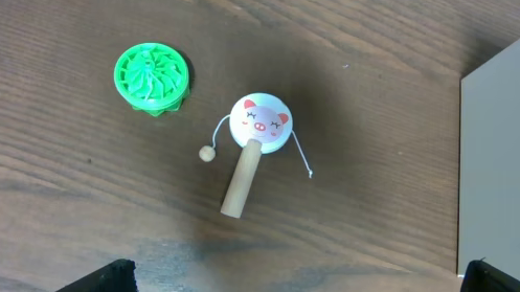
Determine the physical width of the green round toy. No need to be exact.
5 centimeters
Can you tell how far the pig-faced rattle drum is from the camera? No need to be exact.
27 centimeters
